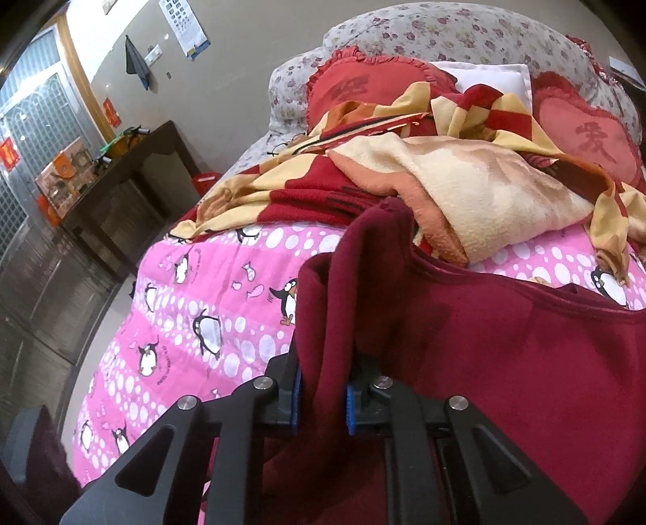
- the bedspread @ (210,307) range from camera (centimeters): 23.7
